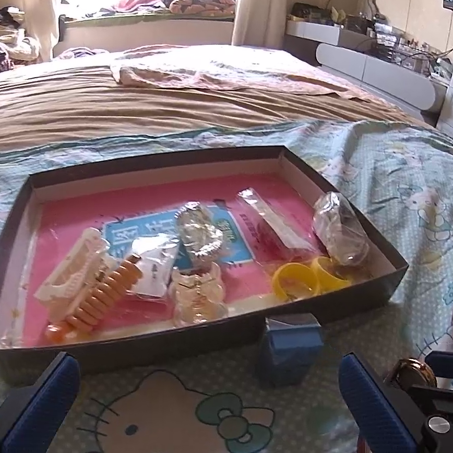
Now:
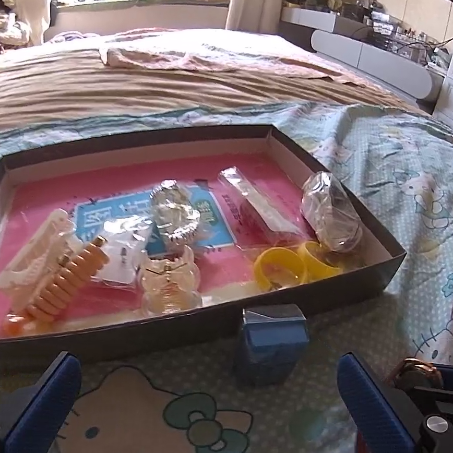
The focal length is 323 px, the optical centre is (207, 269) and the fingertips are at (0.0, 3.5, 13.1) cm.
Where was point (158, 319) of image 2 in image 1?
[189, 328]
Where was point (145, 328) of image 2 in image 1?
[177, 336]
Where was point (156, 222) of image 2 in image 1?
[183, 240]
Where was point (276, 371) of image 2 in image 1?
[293, 373]
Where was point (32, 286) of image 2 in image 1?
[70, 299]
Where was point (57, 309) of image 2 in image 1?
[96, 319]
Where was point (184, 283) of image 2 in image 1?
[213, 295]
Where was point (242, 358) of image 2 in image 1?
[265, 362]
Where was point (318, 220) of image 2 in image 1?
[329, 237]
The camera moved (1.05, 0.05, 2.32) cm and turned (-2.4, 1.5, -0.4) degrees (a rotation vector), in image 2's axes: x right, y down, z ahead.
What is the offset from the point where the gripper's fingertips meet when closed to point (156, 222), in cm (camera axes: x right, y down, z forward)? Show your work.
Match in image 1: (183, 240)
Lens distortion: small
With the camera's turn undone = (183, 240) rotated by (2.4, -1.5, 0.4) degrees = (175, 226)
Shift in x = 175 - 156 = 19 px
Pixels from centre = 175 - 207 = -32 px
Depth = (focal length · move right - pixels from centre · move ahead) / shift = (323 · 1.05 - (-32) · 2.32) / 19 = (339.15 - (-74.24)) / 19 = 413.39 / 19 = 21.8 cm
Right of the camera = (x - centre x) · depth / focal length = (156 - 207) · 21.8 / 323 = -3.4 cm
Down from the camera = (y - centre y) · depth / focal length = (222 - 269) · 21.8 / 323 = -3.2 cm
From the fingertips = (right, down, depth) - fingertips = (-3.4, -3.2, 21.8) - (0.0, 3.5, 13.1) = (-3.4, -6.7, 8.7) cm
If I closed now, would that point be between the fingertips? no
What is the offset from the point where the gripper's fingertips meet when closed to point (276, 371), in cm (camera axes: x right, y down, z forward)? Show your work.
Match in image 1: (293, 373)
Lens distortion: too large to triangulate
Estimated depth ≈ 15.7 cm
Right of the camera ≈ 3.6 cm
Down from the camera ≈ 5.2 cm
From the fingertips = (right, down, depth) - fingertips = (3.6, 5.2, 15.7) - (0.0, 3.5, 13.1) = (3.6, 1.7, 2.6) cm
If I closed now, would that point be between the fingertips? no
